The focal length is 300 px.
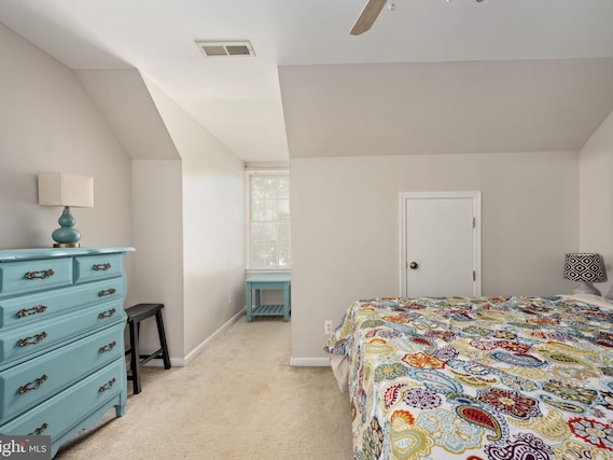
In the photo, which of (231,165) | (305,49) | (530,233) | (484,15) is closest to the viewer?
(484,15)

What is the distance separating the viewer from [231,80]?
8.10 ft

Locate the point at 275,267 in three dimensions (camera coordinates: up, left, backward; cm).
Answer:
(-65, 52, -522)

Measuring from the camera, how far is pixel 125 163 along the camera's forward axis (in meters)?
2.98

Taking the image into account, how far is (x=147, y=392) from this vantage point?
2.53 m

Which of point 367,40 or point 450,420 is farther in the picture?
point 367,40

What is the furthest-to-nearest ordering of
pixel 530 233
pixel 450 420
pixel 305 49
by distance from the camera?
pixel 530 233 → pixel 305 49 → pixel 450 420

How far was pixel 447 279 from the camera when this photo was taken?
9.41ft

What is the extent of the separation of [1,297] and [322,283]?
218cm

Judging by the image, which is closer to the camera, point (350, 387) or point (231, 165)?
point (350, 387)

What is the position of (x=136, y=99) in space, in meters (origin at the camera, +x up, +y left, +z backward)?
(1.07, 1.39, -2.55)

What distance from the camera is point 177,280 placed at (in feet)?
9.97

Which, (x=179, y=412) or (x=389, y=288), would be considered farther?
(x=389, y=288)

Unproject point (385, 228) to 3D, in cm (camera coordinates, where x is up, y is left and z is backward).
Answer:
(1, -78, -292)

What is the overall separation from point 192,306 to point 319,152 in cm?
206

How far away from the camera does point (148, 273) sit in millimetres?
3051

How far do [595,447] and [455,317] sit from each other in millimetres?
1168

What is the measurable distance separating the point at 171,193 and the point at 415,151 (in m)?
2.41

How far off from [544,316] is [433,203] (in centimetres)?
136

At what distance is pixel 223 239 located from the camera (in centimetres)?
420

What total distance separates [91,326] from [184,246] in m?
1.24

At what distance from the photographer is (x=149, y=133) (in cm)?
280

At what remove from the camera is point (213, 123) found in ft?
11.4
